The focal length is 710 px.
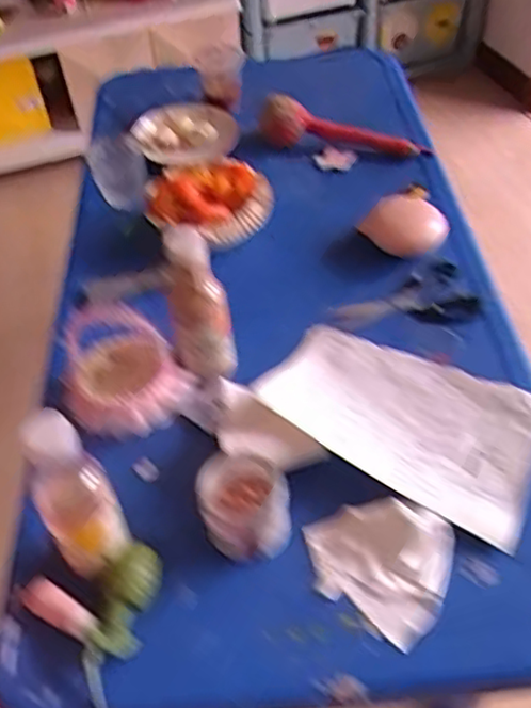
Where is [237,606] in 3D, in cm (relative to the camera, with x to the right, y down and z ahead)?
(-2.6, 23.2, 66.8)

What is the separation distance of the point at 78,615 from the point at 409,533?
12.18 inches

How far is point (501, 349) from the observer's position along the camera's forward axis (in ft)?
2.782

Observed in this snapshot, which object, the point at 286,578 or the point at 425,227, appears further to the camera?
the point at 425,227

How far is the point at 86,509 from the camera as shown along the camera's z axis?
0.634 m

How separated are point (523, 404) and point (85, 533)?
0.472 meters

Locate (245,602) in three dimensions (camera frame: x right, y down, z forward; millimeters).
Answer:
(-18, 229, 669)

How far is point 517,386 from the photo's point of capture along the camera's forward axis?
2.622 feet

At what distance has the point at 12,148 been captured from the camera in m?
1.897

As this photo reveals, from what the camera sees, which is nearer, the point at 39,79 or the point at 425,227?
the point at 425,227

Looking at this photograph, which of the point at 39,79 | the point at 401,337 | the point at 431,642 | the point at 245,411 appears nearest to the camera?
the point at 431,642

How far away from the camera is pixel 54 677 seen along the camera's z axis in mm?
632

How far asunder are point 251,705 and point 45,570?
22.5 cm

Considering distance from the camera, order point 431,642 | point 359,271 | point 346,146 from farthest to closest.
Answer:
point 346,146
point 359,271
point 431,642

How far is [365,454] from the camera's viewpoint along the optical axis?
73.1 centimetres

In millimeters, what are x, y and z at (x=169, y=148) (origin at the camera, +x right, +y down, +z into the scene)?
(-157, -334, 1148)

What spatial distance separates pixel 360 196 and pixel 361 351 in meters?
0.298

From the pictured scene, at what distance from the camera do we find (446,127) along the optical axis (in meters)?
2.010

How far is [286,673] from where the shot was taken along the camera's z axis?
2.050ft

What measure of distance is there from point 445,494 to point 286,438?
0.166 meters

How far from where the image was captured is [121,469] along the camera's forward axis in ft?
2.529

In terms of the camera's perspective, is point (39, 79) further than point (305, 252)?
Yes

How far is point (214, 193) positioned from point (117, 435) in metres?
0.396
